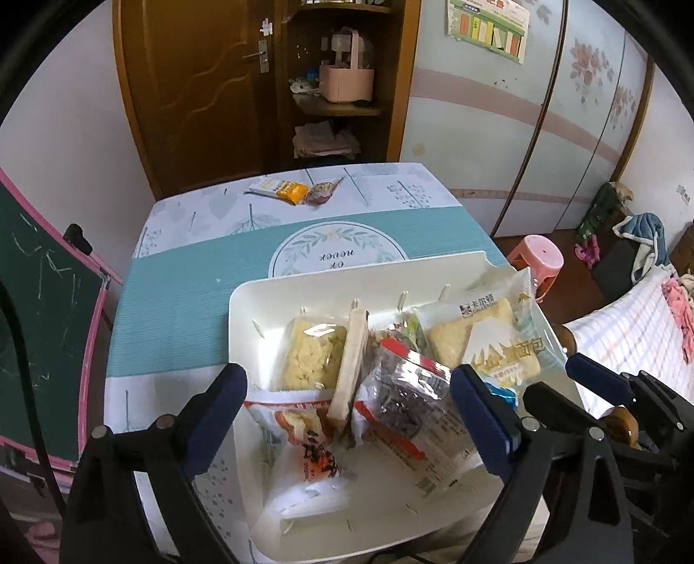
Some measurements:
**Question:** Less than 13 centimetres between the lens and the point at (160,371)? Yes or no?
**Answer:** no

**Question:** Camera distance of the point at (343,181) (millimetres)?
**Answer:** The camera is 528 millimetres from the point at (343,181).

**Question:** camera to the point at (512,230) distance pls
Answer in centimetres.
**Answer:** Roughly 147.1 centimetres.

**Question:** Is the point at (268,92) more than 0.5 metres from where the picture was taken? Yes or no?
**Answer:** yes

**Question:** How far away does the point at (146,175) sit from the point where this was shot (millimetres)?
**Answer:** That's 1173 millimetres.

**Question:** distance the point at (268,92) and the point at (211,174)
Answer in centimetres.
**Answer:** approx 60.4 centimetres

